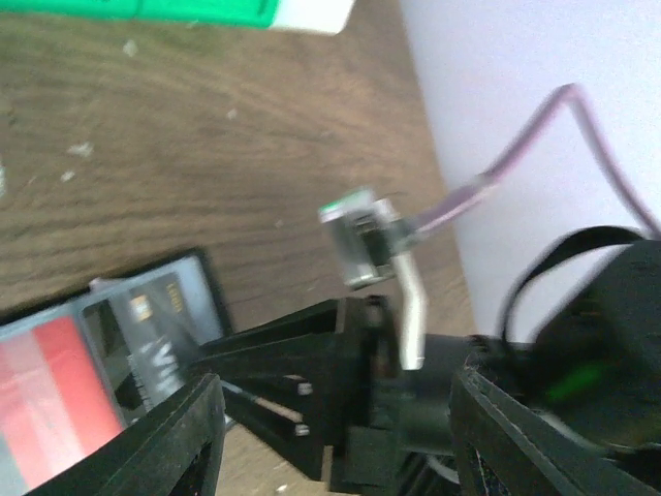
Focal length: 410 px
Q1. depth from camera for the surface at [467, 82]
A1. around 68.9 centimeters

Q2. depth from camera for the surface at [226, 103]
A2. around 28.7 centimeters

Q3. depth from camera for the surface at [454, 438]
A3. around 9.2 centimeters

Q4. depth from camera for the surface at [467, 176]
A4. around 70.3 centimeters

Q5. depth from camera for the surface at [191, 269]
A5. around 22.4 centimeters

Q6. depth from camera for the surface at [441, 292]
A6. around 56.5 centimeters

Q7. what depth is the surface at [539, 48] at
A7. around 62.9 centimeters

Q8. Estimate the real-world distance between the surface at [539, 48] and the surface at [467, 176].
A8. around 22.2 centimeters

